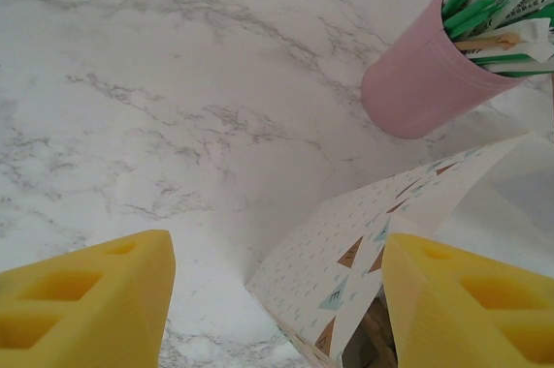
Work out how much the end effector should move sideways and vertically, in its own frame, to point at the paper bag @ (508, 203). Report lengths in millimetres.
Right 113 mm / down 48 mm

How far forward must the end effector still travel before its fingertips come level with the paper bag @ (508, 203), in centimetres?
7.9 cm

